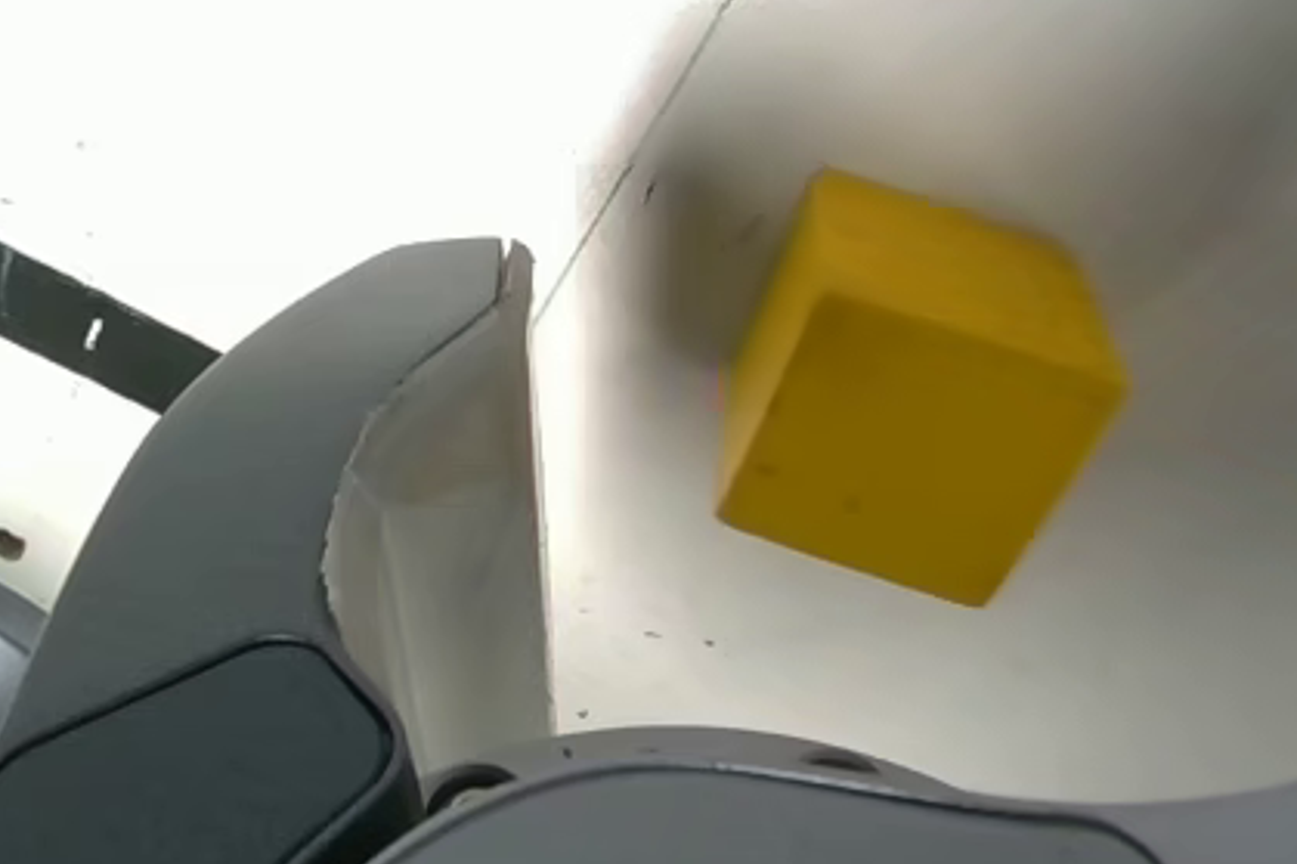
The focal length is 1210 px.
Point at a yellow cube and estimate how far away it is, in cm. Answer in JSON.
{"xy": [930, 376], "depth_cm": 15.0}
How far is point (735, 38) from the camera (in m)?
0.17
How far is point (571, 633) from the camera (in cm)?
23.7
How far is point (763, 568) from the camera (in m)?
0.22
